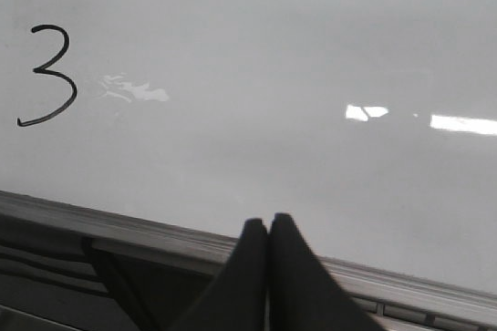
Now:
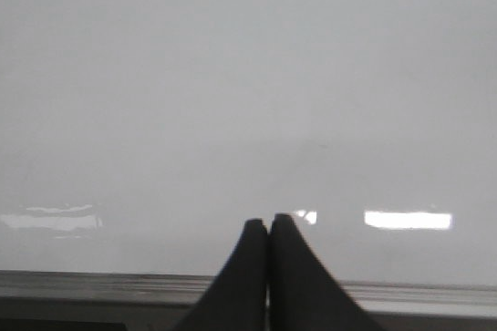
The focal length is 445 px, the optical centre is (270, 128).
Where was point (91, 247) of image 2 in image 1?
[178, 203]
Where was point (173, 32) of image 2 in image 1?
out of view
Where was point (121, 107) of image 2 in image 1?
[211, 61]
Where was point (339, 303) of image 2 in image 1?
on the gripper
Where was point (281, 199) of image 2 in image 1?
[382, 187]
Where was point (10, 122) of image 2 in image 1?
[95, 64]
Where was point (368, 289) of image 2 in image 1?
[468, 295]
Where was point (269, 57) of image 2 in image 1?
[389, 21]
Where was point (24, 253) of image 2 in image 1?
[112, 198]
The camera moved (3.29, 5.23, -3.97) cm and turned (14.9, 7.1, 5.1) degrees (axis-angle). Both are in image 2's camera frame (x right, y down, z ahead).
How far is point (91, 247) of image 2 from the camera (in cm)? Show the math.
Same point in image 1: (178, 203)
Lens distortion: small
With the camera's turn undone = (178, 203) rotated by (-14.9, -7.1, -5.1) degrees = (121, 348)
Shift in y = 348 - 247 = 101 px
Pixels from centre = 348 - 128 = 220 px
Depth = (focal length * move down - pixels from centre * move ahead) / shift = (445 * 5.23 - 220 * (-3.97)) / 101 = (2327.35 - (-873.4)) / 101 = 3200.75 / 101 = 31.7 cm
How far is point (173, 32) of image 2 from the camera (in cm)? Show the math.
Same point in image 1: out of view, so can't triangulate
Depth by eye: about 32.2 cm
